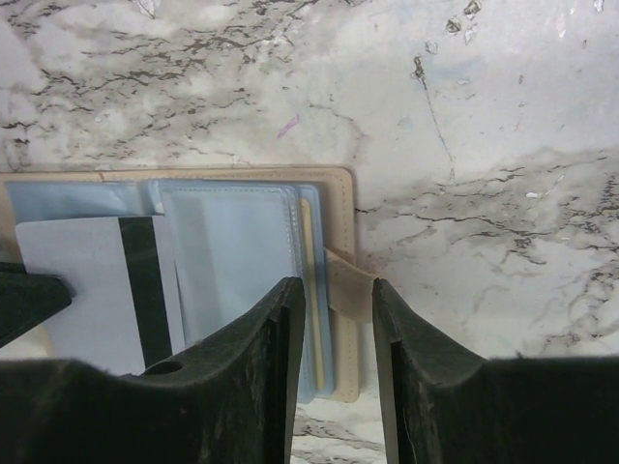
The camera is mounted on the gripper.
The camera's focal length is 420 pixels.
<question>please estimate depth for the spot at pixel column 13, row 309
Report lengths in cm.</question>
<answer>17.0</answer>
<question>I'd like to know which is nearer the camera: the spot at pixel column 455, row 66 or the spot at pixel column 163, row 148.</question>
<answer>spot at pixel column 455, row 66</answer>
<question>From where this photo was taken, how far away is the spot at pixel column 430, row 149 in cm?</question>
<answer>14.4</answer>
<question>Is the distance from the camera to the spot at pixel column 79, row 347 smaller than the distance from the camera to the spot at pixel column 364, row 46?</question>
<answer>No</answer>
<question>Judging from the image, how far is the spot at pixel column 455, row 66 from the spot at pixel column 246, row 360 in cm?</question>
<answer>11.2</answer>
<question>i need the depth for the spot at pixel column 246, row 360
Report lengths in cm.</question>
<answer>7.9</answer>
